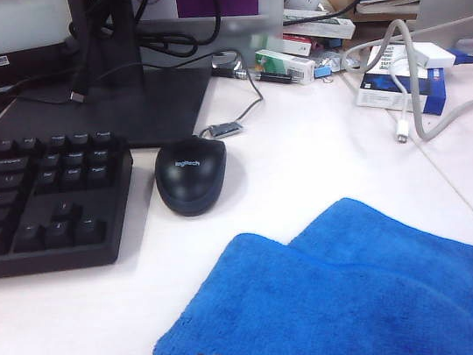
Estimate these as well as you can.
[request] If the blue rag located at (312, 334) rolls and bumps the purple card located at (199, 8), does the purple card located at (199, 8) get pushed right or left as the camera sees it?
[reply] Left.
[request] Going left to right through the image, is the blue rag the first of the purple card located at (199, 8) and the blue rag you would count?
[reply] No.
